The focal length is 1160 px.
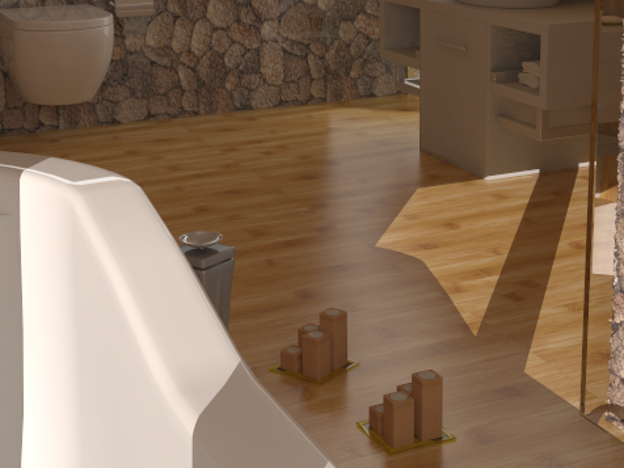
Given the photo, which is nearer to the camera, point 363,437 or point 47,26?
point 363,437

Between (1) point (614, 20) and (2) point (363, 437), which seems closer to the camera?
(1) point (614, 20)

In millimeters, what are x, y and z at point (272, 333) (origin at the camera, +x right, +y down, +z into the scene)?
(-91, 227, 2706)

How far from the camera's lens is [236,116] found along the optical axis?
16.4 feet

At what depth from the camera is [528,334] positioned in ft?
8.74

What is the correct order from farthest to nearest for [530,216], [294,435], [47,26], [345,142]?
[345,142] > [47,26] > [530,216] > [294,435]

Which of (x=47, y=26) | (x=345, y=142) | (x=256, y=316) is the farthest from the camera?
(x=345, y=142)

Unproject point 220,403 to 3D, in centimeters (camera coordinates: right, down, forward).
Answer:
(-8, 15, 103)

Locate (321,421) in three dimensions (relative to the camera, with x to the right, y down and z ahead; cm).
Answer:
(2, 36, 229)

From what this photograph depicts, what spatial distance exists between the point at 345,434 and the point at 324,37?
3138mm

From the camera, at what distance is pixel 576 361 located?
8.27ft

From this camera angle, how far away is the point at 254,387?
1.06 m

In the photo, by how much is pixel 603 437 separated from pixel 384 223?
54.8 inches

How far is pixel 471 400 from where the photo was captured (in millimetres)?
2355

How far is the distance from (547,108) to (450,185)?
478 millimetres

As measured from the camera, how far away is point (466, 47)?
3.92 meters

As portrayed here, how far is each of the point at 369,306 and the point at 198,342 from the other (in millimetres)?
1752

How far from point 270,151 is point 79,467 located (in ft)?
9.98

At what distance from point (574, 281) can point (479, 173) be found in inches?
40.9

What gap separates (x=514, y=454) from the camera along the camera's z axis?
215cm

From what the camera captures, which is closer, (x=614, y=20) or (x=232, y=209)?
(x=614, y=20)

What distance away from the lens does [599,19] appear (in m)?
2.03

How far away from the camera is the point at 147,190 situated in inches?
153
